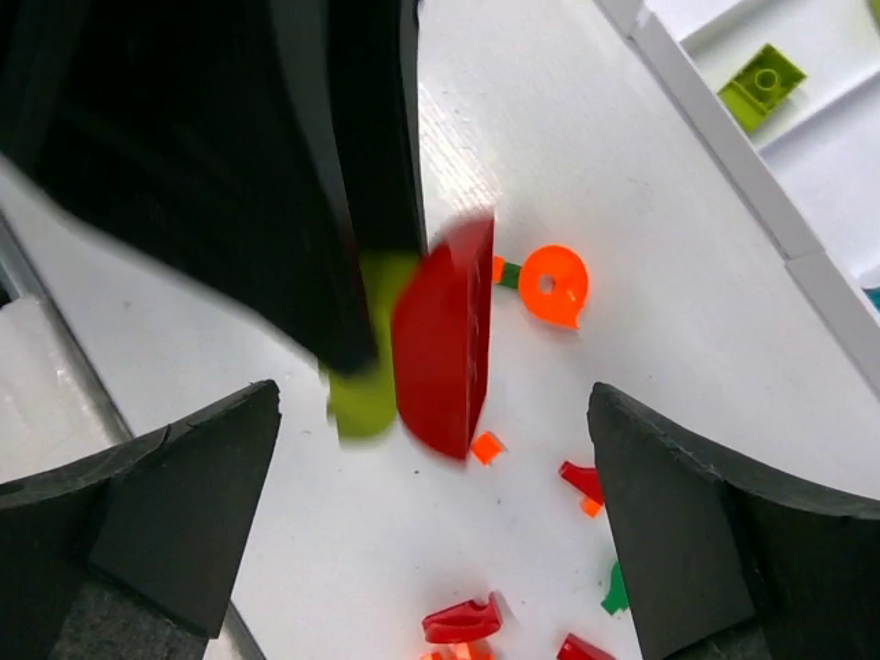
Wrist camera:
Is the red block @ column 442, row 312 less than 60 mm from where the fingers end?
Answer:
Yes.
